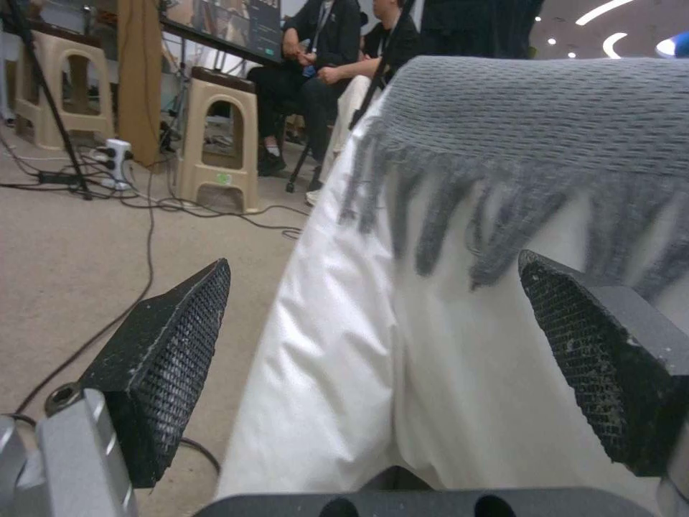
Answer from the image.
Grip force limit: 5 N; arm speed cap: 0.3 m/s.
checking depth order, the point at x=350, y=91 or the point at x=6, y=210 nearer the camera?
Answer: point at x=6, y=210
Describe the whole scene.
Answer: Two dark textured gripper jaws frame white fabric topped by a grey fringed textile. Behind it, beige stools with dark tops stand on a pale floor crossed by black cables and a white power strip. People in dark tops are seated in the background near a screen.
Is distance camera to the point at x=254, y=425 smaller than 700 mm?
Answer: yep
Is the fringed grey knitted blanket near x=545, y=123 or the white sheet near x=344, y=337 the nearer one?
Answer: fringed grey knitted blanket
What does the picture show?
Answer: A gripper's two black jaws are in front of draped white fabric with a grey fringed textile on top, in an indoor space with people sitting behind.
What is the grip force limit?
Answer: The grip force limit is 5 N.
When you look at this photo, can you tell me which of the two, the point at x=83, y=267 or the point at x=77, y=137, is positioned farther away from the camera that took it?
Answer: point at x=77, y=137
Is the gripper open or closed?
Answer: Open
